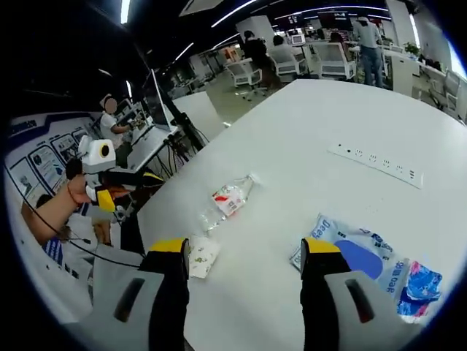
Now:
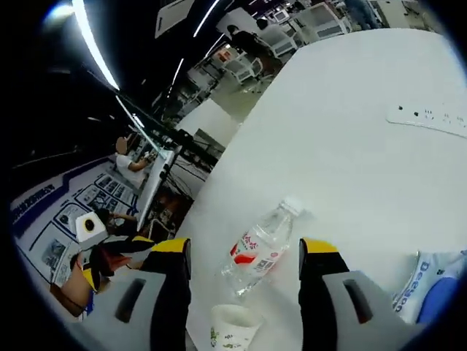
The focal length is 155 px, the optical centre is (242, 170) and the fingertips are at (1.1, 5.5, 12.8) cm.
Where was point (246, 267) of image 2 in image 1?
[221, 203]
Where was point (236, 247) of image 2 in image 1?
[217, 192]
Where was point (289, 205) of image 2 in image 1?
[253, 176]
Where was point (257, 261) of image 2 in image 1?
[228, 201]
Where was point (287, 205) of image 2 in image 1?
[252, 176]
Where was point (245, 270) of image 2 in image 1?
[220, 206]
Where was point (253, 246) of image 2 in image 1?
[228, 191]
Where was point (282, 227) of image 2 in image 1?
[246, 187]
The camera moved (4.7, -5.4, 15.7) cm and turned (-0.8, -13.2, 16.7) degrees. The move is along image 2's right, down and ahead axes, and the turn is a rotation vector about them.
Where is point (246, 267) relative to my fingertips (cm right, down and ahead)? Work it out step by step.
Match in image 1: (221, 203)
Lens distortion: too large to triangulate
Estimated depth ≈ 16.4 cm
Right of the camera ≈ 0.5 cm
Down from the camera ≈ 12.0 cm
From the fingertips = (right, down, depth) - fingertips = (0.5, 12.0, 16.4) - (1.1, 5.5, 12.8) = (-0.6, 6.5, 3.6) cm
Would the fingertips close on that exact spot? no
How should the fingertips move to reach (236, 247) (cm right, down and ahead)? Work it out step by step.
Match in image 1: (217, 192)
Lens distortion: too large to triangulate
Estimated depth ≈ 18.9 cm
Right of the camera ≈ -0.7 cm
Down from the camera ≈ 10.4 cm
From the fingertips = (right, down, depth) - fingertips = (-0.7, 10.4, 18.9) - (1.1, 5.5, 12.8) = (-1.8, 4.9, 6.1) cm
Would the fingertips close on that exact spot? no
